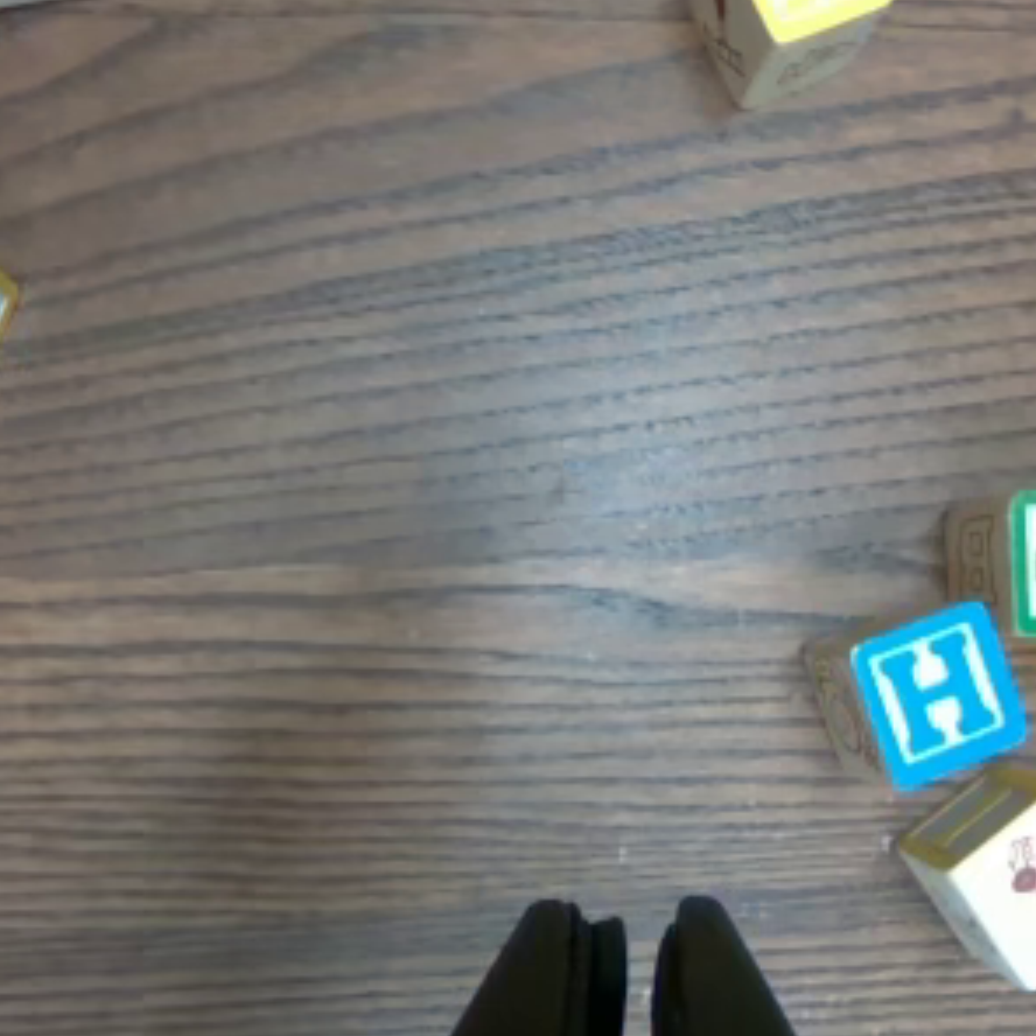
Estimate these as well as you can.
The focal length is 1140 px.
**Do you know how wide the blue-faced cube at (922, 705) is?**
The true width of the blue-faced cube at (922, 705) is 39 millimeters.

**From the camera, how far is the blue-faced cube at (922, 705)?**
The estimated depth of the blue-faced cube at (922, 705) from the camera is 222 millimeters.

